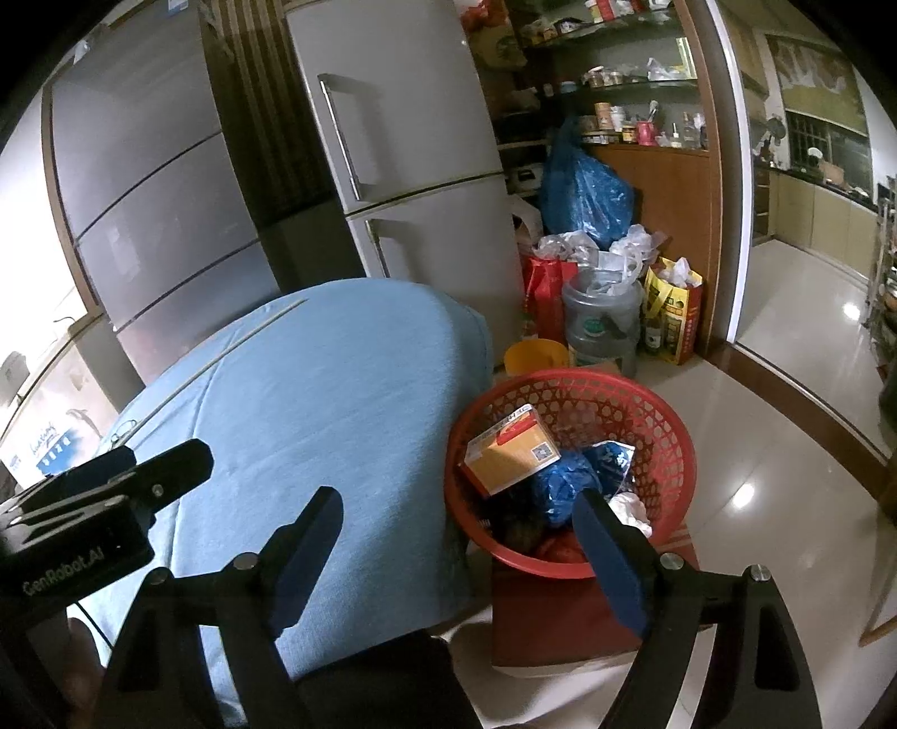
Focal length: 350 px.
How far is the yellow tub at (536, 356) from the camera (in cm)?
105.5
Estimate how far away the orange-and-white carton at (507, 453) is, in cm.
32.0
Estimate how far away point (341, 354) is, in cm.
43.9
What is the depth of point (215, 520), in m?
0.26
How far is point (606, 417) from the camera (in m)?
0.38
